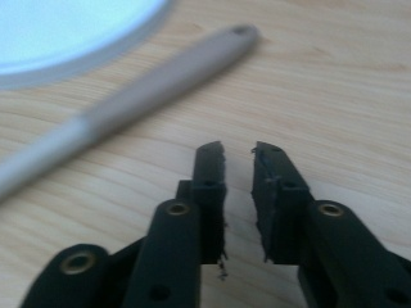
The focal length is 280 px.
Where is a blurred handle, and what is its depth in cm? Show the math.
Location: (131, 103)
Endpoints: (83, 110), (101, 140)
Size in pixels = √((101 - 83)² + (140 - 110)²) = 35 px
Real size ≈ 1.7 cm
Distance = focal length × real size / size in pixels = 280 × 1.7 / 35 = 13.6 cm
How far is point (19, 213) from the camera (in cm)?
12.7
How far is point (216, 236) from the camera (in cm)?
7.8
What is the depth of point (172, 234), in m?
0.063
